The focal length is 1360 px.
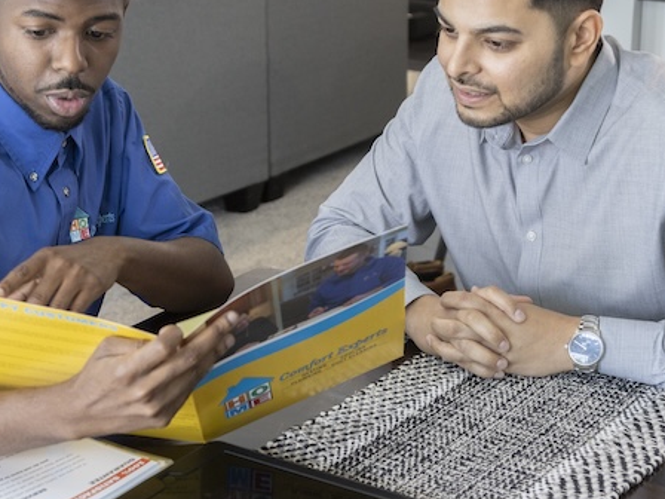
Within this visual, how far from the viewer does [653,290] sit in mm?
1615

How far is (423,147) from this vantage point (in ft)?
5.78

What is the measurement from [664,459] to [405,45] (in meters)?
3.88

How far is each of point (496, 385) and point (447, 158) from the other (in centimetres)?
40

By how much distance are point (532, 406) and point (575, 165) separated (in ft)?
1.19

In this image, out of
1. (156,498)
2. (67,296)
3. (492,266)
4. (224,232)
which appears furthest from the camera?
(224,232)

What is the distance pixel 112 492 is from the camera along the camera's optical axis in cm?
117

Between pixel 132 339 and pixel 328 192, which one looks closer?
pixel 132 339

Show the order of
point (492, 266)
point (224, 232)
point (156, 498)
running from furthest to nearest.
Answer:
1. point (224, 232)
2. point (492, 266)
3. point (156, 498)

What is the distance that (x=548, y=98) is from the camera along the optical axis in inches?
61.6

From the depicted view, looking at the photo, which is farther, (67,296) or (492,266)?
(492,266)

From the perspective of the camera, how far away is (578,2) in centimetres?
154

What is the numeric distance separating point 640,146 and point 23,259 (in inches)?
28.2

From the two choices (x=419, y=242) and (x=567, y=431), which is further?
(x=419, y=242)

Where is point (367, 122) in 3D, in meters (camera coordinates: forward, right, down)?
(4.84, 0.12, -0.45)

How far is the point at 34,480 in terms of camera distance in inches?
47.6

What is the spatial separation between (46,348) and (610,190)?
716 mm

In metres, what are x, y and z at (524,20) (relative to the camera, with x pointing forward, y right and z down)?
(1.52, 0.22, -0.26)

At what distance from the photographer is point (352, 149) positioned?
5.09 meters

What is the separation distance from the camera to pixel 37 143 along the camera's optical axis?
1533 mm

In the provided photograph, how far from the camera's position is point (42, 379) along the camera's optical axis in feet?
4.08

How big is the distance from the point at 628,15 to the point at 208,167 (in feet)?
4.90

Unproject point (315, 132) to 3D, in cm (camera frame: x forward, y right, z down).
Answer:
(459, -6, -39)
